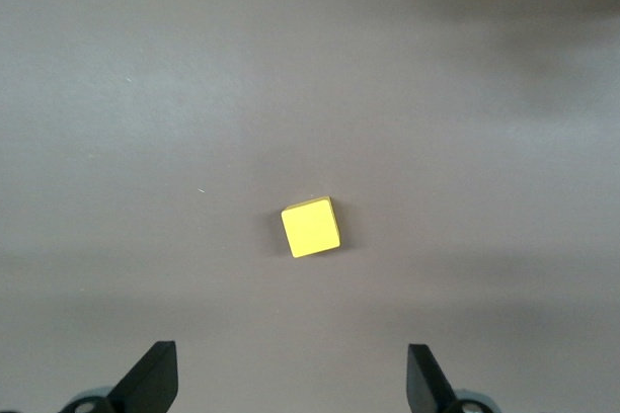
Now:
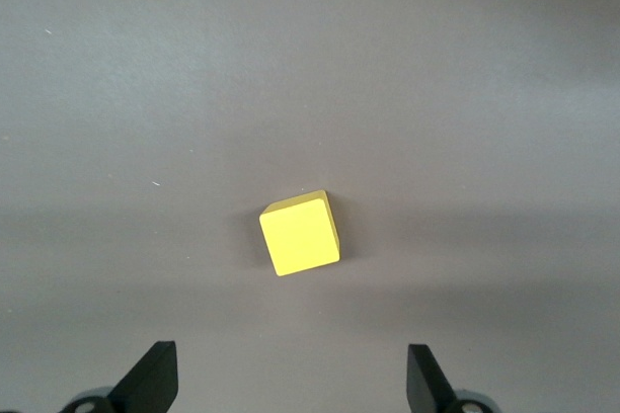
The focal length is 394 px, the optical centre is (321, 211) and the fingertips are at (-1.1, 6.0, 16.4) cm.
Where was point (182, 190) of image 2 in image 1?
[221, 196]
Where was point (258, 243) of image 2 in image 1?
[278, 235]
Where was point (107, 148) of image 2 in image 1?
[166, 164]
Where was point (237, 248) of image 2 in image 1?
[261, 240]
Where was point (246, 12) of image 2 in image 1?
[273, 66]
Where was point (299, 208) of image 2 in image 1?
[310, 207]
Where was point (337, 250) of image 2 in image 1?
[338, 238]
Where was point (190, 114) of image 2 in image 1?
[229, 139]
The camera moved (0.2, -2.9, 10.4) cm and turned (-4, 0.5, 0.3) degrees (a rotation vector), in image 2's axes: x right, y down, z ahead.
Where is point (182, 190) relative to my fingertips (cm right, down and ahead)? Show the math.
In image 1: (221, 196)
Lens distortion: small
Corrected for the turn = (221, 196) rotated by (4, -0.5, -0.3) degrees = (217, 169)
Shift in x = 217 − 182 = 35 px
Pixels from centre = 217 − 321 = -104 px
Depth = (focal length × move right − pixels from centre × move ahead) / shift = (394 × 0.2 − (-104) × 10.4) / 35 = (78.8 − (-1081.6)) / 35 = 1160.4 / 35 = 33.2 cm
Right of the camera = (x − centre x) × depth / focal length = (182 − 321) × 33.2 / 394 = -11.7 cm
Down from the camera = (y − centre y) × depth / focal length = (190 − 211) × 33.2 / 394 = -1.8 cm
From the fingertips = (right, down, depth) − fingertips = (-11.7, -1.8, 33.2) − (-1.1, 6.0, 16.4) = (-10.6, -7.8, 16.8) cm
Between the fingers? no
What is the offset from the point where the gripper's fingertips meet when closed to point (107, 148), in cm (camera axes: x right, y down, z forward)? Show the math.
In image 1: (166, 164)
Lens distortion: small
Corrected for the turn = (166, 164) rotated by (4, -0.5, -0.3) degrees = (160, 136)
Shift in x = 160 − 107 = 53 px
Pixels from centre = 160 − 321 = -161 px
Depth = (focal length × move right − pixels from centre × move ahead) / shift = (394 × 0.2 − (-161) × 10.4) / 53 = (78.8 − (-1674.4)) / 53 = 1753.2 / 53 = 33.1 cm
Right of the camera ≈ -18.2 cm
Down from the camera ≈ -5.3 cm
From the fingertips = (right, down, depth) − fingertips = (-18.2, -5.3, 33.1) − (-1.1, 6.0, 16.4) = (-17.1, -11.3, 16.7) cm
Between the fingers? no
